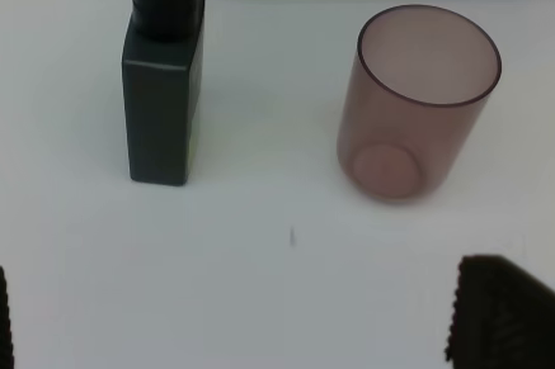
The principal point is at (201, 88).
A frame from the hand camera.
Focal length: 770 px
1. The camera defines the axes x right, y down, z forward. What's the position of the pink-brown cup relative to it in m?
0.119, -0.011, 0.411
